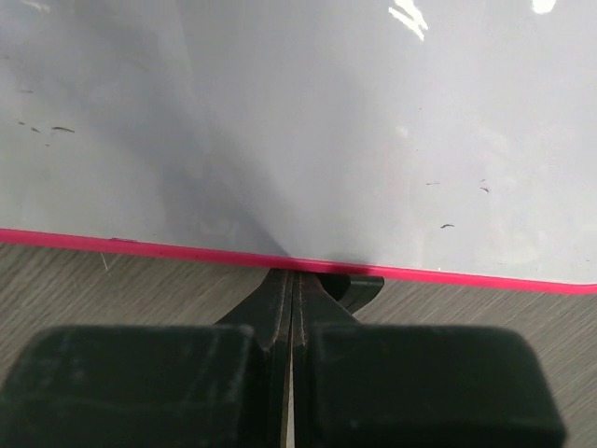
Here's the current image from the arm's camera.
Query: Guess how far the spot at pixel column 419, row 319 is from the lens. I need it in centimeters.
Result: 17.5
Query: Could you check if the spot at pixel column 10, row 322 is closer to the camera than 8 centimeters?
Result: No
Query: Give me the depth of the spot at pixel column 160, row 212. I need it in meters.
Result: 0.122
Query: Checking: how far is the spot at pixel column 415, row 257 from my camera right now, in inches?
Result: 5.7
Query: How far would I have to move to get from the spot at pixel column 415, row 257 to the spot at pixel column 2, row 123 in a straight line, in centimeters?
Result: 14.7
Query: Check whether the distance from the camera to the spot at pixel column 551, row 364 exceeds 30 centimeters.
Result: No
